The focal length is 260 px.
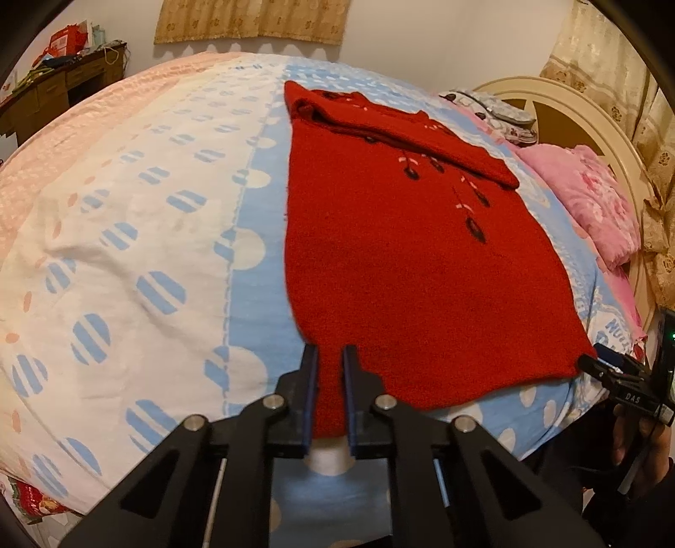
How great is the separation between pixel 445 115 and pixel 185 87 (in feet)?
2.342

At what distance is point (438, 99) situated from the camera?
914mm

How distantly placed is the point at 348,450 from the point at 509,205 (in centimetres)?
35.0

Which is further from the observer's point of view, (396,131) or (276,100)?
(276,100)

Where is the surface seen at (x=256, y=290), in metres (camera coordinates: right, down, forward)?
(-0.039, 0.002, 0.134)

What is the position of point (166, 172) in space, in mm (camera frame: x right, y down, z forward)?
(-135, -96, 167)

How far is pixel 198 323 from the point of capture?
0.383 feet

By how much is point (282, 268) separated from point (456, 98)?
1.613 m

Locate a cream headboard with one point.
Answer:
(561, 114)

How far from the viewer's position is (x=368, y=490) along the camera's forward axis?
99 mm

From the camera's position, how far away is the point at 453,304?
15.1cm

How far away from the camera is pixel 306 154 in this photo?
0.664ft

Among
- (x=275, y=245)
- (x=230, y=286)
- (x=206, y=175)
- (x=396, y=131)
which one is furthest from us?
(x=396, y=131)

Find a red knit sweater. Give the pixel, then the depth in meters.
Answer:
(405, 261), 0.158 meters

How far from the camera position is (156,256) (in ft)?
0.413

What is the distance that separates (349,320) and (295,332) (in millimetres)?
28

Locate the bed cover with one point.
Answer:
[139,236]

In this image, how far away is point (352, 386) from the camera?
8.9 centimetres

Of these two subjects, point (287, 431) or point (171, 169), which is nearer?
point (287, 431)

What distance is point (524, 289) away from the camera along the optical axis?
7.14 inches
